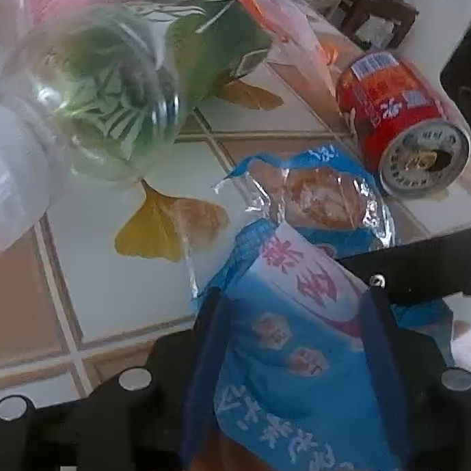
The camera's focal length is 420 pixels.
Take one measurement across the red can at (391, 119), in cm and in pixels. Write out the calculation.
True span ~ 10.1 cm
Endpoints: (348, 66), (446, 187)
Span in pixels = sqrt((446 - 348)**2 + (187 - 66)**2) = 156 px
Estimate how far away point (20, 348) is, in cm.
9.9
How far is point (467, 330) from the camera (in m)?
0.191
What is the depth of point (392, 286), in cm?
12.7
